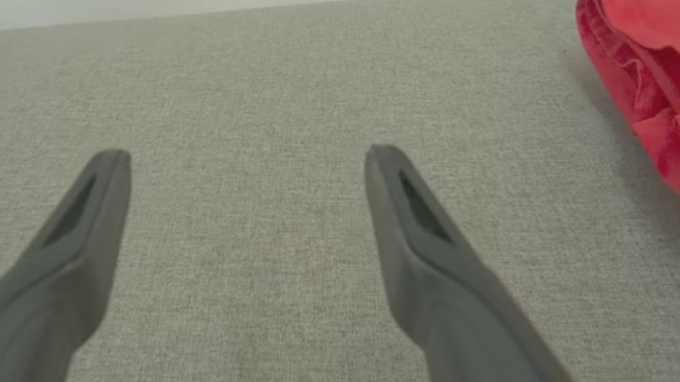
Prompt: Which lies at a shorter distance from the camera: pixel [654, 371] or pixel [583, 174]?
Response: pixel [654, 371]

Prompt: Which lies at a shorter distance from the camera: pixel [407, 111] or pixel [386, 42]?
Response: pixel [407, 111]

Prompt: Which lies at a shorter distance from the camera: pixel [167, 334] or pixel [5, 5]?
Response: pixel [167, 334]

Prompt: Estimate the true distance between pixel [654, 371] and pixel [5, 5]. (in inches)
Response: 26.4

